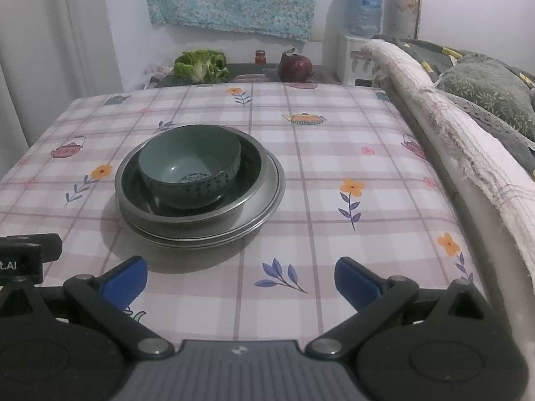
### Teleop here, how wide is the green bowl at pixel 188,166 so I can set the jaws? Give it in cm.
~11.0 cm

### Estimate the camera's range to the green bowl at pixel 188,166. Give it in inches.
~14.5 in

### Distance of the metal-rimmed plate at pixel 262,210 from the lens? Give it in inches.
~11.5 in

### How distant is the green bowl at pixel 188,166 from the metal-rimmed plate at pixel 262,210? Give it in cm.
~12.8 cm

